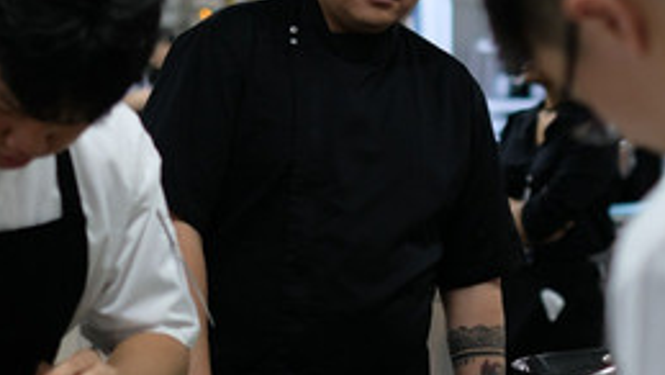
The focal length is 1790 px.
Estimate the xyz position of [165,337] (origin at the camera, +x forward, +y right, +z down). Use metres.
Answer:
(2.19, -0.20, 0.18)

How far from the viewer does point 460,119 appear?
293cm

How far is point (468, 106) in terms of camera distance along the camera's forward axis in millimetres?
2952

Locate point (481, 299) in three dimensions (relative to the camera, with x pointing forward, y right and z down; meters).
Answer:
(2.95, 0.25, 0.18)

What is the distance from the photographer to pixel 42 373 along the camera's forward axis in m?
2.07

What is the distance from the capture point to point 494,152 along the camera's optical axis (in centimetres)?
299

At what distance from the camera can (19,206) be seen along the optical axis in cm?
208

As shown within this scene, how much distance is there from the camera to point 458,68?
9.84 feet

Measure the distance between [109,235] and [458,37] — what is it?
12.2m

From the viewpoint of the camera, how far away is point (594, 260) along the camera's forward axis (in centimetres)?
594

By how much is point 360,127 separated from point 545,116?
3.00 meters

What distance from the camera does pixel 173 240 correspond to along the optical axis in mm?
2237

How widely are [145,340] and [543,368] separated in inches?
21.2

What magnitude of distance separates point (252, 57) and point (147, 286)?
734mm

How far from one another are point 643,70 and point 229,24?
1651 millimetres

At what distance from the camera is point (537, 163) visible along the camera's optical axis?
5453 mm

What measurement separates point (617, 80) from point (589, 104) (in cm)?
5

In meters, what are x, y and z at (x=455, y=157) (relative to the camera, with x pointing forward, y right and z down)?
(2.91, 0.20, -0.05)
